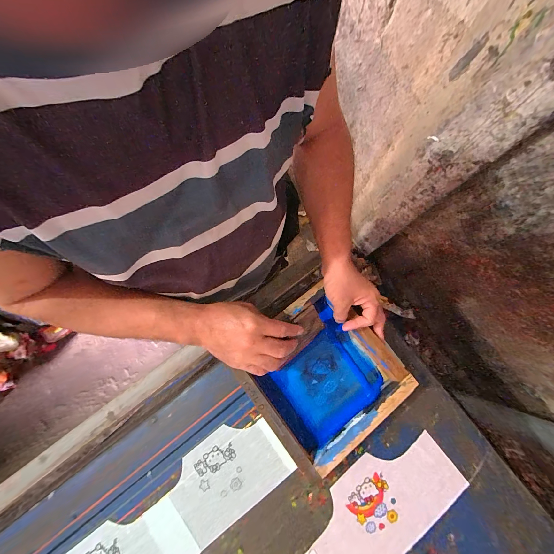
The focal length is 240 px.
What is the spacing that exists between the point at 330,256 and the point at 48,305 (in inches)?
16.10

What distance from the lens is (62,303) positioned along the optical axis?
320 millimetres

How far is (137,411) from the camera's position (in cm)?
45.5

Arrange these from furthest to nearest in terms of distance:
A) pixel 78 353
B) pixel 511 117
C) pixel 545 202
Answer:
pixel 78 353 → pixel 545 202 → pixel 511 117

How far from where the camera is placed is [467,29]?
0.554 meters

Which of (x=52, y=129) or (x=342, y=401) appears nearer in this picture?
(x=52, y=129)

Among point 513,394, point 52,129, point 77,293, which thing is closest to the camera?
point 52,129

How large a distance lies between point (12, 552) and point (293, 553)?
0.451 m

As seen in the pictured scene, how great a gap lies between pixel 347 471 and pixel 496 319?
908 mm

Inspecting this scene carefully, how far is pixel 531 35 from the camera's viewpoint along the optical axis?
451 millimetres

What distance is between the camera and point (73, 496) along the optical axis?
1.367 feet

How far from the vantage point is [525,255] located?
0.711 meters

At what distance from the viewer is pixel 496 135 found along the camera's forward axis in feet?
1.898

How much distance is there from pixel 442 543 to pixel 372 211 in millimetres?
1032

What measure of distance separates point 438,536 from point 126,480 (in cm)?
54.5

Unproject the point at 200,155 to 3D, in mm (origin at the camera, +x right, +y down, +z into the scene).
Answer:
(-75, -119, 239)

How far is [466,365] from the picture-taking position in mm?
1219

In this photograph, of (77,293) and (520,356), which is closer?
(77,293)

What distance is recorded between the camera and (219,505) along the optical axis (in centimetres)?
41.6

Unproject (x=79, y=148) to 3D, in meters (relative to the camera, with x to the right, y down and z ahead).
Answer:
(-0.151, -0.098, 0.186)

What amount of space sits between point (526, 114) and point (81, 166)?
799mm

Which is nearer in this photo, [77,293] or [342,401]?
[77,293]

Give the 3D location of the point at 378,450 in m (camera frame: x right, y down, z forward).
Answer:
(0.183, 0.313, 0.441)
